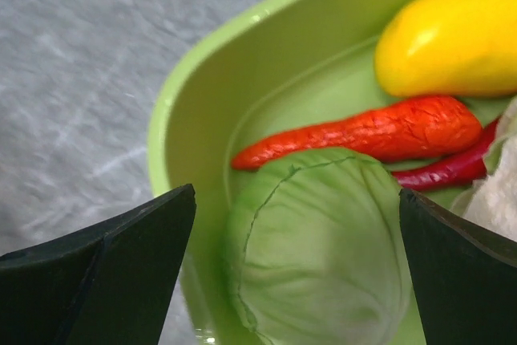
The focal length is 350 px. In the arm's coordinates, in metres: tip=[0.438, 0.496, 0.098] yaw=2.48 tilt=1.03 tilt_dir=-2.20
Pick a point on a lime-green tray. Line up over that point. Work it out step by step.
Lime-green tray: at (276, 75)
Where the gripper would land: (294, 194)
Gap right in the picture ≈ -0.015 m
Gap up in the picture ≈ 0.072 m
Picture right, in the arm's axes = (cos(yaw), sin(yaw)) = (cos(2.48), sin(2.48)) = (-0.789, 0.614)
Picture up, in the arm's axes = (-sin(yaw), cos(yaw)) = (-0.614, -0.789)
Move = gap right × picture right + gap up × picture up = -0.015 × (-0.789, 0.614) + 0.072 × (-0.614, -0.789) = (-0.032, -0.066) m
New position = tip + move = (0.438, 0.496) + (-0.032, -0.066) = (0.406, 0.430) m
Length of the move = √((-0.032)² + (-0.066)²) = 0.073 m
Lined up to begin with (within 0.02 m)? 0.073 ≥ 0.02, so no
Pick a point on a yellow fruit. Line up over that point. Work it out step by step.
Yellow fruit: at (486, 34)
Where the gripper would land: (294, 194)
Gap right in the picture ≈ 0.098 m
Gap up in the picture ≈ 0.083 m
Picture right, in the arm's axes = (cos(yaw), sin(yaw)) = (cos(2.48), sin(2.48)) = (-0.789, 0.614)
Picture up, in the arm's axes = (-sin(yaw), cos(yaw)) = (-0.614, -0.789)
Move = gap right × picture right + gap up × picture up = 0.098 × (-0.789, 0.614) + 0.083 × (-0.614, -0.789) = (-0.128, -0.005) m
New position = tip + move = (0.438, 0.496) + (-0.128, -0.005) = (0.310, 0.491) m
Length of the move = √((-0.128)² + (-0.005)²) = 0.128 m
Lined up to begin with (within 0.02 m)? 0.128 ≥ 0.02, so no
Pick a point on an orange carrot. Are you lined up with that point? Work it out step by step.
Orange carrot: at (425, 127)
Where the gripper would land: (294, 194)
Gap right in the picture ≈ 0.069 m
Gap up in the picture ≈ 0.037 m
Picture right, in the arm's axes = (cos(yaw), sin(yaw)) = (cos(2.48), sin(2.48)) = (-0.789, 0.614)
Picture up, in the arm's axes = (-sin(yaw), cos(yaw)) = (-0.614, -0.789)
Move = gap right × picture right + gap up × picture up = 0.069 × (-0.789, 0.614) + 0.037 × (-0.614, -0.789) = (-0.077, 0.013) m
New position = tip + move = (0.438, 0.496) + (-0.077, 0.013) = (0.361, 0.509) m
Length of the move = √((-0.077)² + 0.013²) = 0.078 m
Lined up (within 0.02 m)? 0.078 ≥ 0.02, so no
